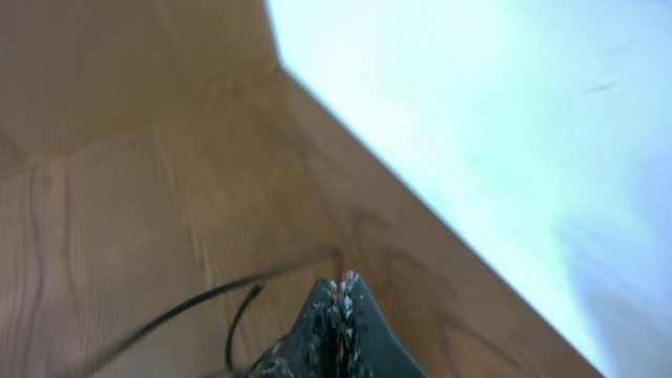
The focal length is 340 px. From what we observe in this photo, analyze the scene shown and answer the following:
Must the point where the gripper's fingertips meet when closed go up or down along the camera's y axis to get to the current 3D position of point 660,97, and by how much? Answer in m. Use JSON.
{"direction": "up", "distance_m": 0.093}

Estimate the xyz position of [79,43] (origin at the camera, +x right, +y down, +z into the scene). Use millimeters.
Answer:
(-485, -276, 646)

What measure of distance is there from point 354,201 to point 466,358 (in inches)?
10.87

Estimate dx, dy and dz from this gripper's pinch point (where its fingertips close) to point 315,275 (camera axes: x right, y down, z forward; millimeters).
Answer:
(-25, 92, 398)

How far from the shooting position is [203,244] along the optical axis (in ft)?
1.822

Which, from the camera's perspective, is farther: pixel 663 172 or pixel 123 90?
pixel 123 90

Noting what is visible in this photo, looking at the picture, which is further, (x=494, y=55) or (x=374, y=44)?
(x=374, y=44)

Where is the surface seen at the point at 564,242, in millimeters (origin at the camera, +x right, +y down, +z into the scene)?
(232, 55, 338)

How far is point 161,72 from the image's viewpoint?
75.5cm

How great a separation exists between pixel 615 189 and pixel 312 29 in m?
0.524

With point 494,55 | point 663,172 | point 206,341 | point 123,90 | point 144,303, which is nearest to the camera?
point 663,172

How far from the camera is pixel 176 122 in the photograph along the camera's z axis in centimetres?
78.8

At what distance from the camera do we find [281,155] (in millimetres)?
665

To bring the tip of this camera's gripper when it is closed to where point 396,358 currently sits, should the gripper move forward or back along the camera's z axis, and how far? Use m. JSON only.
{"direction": "back", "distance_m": 0.040}

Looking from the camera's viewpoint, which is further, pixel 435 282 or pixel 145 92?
pixel 145 92

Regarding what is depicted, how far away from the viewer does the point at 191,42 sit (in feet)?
2.456

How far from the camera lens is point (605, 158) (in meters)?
0.265

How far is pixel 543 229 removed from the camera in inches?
13.93

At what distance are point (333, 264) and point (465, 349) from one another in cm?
20.2

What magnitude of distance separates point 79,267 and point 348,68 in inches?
21.81

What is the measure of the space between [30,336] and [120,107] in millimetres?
476

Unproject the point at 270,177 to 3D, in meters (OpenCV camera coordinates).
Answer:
(-0.115, -0.018, 0.631)

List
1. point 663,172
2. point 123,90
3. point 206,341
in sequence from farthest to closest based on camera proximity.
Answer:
1. point 123,90
2. point 206,341
3. point 663,172

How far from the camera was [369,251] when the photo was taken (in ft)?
1.661

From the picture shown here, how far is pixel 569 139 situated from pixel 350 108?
0.402 metres

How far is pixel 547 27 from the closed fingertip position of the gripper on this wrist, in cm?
28.0

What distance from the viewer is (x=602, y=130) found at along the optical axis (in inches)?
10.13
